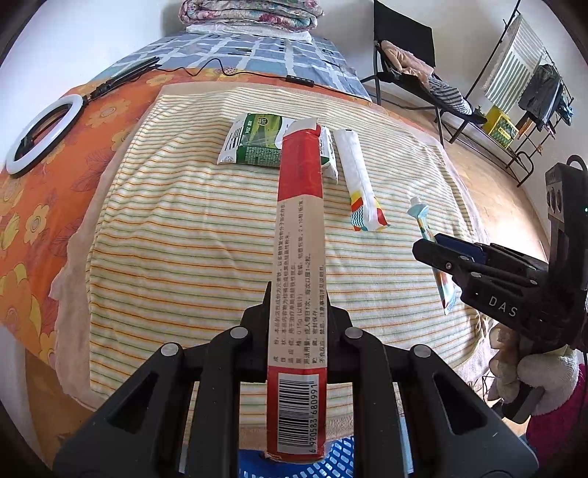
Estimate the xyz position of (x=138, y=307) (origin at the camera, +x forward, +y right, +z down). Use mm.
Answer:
(148, -129, 63)

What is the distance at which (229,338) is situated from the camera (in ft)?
0.228

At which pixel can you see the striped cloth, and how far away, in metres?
[184, 235], 0.193 metres

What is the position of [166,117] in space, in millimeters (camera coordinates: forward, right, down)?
(271, -193, -172)

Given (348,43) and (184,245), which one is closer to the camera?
(184,245)

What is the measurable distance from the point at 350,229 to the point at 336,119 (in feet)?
0.738

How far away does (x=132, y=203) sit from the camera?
19.1 cm

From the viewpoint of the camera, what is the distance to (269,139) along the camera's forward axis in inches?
9.65

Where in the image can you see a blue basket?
(331, 465)

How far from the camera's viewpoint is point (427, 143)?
1.410ft

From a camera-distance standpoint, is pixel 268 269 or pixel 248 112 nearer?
pixel 268 269

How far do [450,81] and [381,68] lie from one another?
828 mm

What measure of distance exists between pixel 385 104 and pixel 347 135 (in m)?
1.385

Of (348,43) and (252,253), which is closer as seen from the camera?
(252,253)

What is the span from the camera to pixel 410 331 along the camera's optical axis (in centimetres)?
19.8

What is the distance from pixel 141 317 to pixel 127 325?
0.016 m

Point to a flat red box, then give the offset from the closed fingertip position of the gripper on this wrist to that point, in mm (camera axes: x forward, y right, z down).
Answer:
(298, 265), offset (-62, 2, -25)

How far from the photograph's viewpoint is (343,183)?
273 mm

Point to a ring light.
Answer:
(40, 132)

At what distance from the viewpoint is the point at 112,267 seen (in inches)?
6.04

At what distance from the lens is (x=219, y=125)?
27.0 cm
